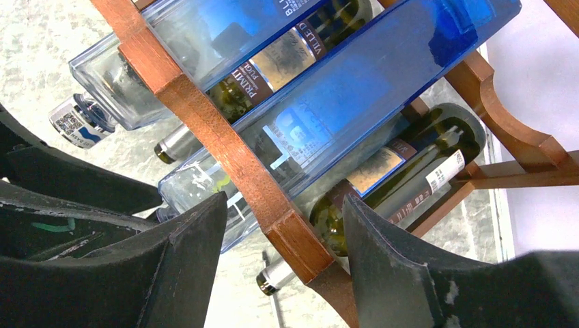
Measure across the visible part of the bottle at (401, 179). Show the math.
True size ≈ 6.9 cm
Opposite edges: (378, 151), (420, 203)
Size in pixels = √((420 − 378)² + (203 − 151)²) = 67 px
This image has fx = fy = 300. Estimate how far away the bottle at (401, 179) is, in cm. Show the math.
Distance from the camera = focal length × true size / size in pixels = 300 × 6.9 / 67 = 30.9 cm
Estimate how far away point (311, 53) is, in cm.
31.2
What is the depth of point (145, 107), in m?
0.19
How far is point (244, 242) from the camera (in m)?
0.37
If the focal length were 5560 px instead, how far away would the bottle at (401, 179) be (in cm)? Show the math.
Distance from the camera = focal length × true size / size in pixels = 5560 × 6.9 / 67 = 572.6 cm
